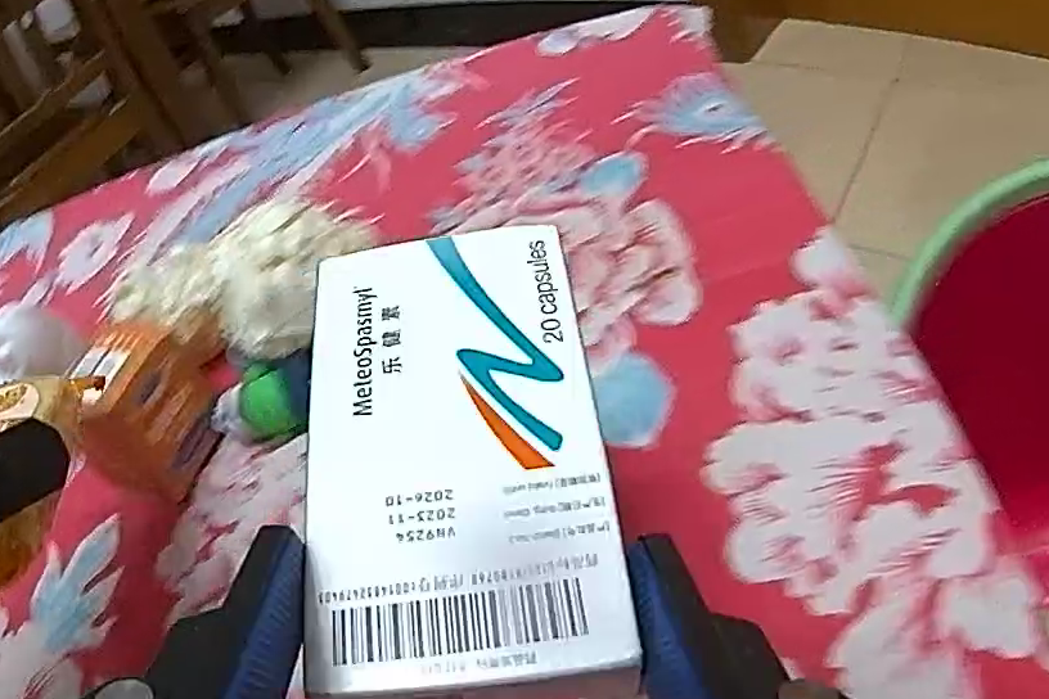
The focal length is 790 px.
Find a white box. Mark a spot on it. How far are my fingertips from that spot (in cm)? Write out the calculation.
Where the fingertips would meet: at (475, 564), depth ≈ 12.9 cm
White box: at (464, 553), depth ≈ 11.6 cm
Ahead = object depth - fingertip depth = 11.6 - 12.9 = -1.3 cm
Right of the fingertips ≈ -0.2 cm
Down from the fingertips ≈ -0.6 cm
Total distance = sqrt(ahead^2 + right^2 + down^2) = sqrt((-1.3)^2 + (-0.2)^2 + (-0.6)^2) = 1.4 cm
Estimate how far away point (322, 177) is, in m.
0.420
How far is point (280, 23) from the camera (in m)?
2.145
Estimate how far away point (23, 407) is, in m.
0.198
